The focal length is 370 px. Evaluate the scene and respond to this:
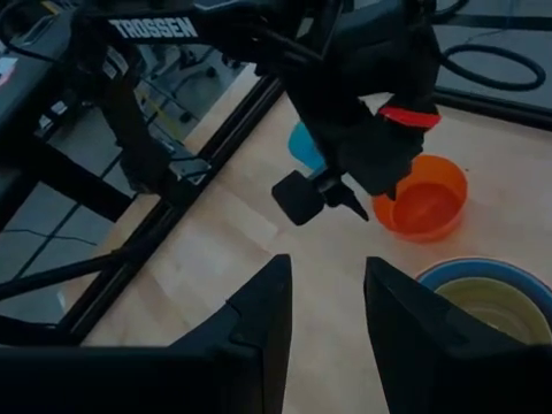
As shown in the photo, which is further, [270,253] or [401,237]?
[270,253]

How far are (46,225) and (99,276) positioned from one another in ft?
7.09

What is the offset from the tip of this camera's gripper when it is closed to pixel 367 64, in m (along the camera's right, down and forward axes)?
(0.053, -0.124, 0.167)

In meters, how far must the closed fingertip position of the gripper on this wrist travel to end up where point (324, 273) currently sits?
0.44

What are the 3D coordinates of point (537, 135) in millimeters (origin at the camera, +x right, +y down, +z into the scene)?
(342, -94, 474)

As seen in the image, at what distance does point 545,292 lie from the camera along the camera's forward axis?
0.32 meters

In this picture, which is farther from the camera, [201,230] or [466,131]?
[201,230]

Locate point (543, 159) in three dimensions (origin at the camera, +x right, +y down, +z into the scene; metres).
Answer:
(0.335, -0.060, 0.455)

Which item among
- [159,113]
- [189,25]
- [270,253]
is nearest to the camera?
[189,25]

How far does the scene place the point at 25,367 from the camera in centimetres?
3.6

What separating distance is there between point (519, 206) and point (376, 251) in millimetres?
182

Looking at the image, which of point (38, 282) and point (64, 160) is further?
point (64, 160)

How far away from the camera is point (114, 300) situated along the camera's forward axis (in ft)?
2.46

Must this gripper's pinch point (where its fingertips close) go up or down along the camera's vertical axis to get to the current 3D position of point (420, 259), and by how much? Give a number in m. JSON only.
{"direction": "down", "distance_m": 0.048}

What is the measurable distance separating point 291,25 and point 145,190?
0.52m

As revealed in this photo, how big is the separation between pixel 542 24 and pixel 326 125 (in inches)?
62.40

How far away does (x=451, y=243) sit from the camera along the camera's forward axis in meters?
0.46

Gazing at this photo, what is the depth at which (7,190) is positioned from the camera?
856 millimetres

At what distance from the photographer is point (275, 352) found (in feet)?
0.24

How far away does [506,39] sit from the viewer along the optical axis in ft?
4.80

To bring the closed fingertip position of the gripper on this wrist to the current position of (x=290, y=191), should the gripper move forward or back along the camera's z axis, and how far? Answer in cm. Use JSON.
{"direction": "forward", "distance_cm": 26.6}

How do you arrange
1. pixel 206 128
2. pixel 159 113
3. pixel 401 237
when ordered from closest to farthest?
pixel 401 237, pixel 206 128, pixel 159 113

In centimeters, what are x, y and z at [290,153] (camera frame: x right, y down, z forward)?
(2.7, -10.0, 70.2)

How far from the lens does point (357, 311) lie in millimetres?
483

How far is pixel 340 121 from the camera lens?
1.079 ft

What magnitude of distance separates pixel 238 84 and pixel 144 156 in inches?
13.88

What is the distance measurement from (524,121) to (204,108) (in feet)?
7.03
